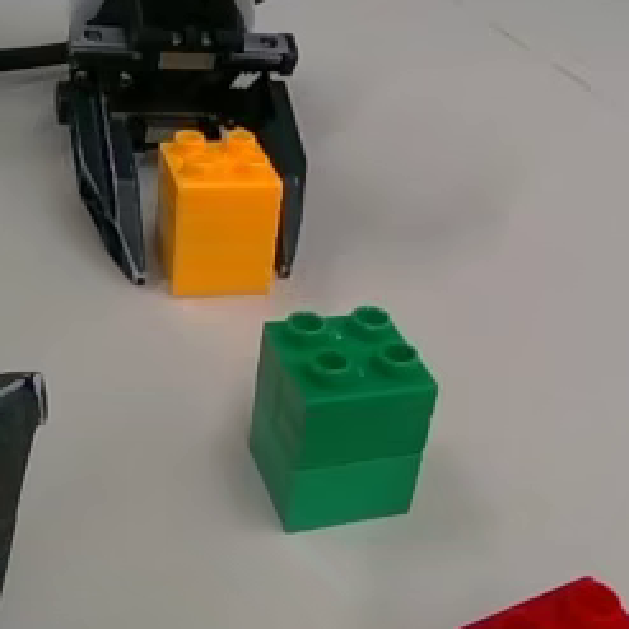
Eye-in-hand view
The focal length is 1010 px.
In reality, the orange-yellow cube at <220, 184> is 3cm wide.
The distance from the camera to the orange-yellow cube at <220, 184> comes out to 28cm.
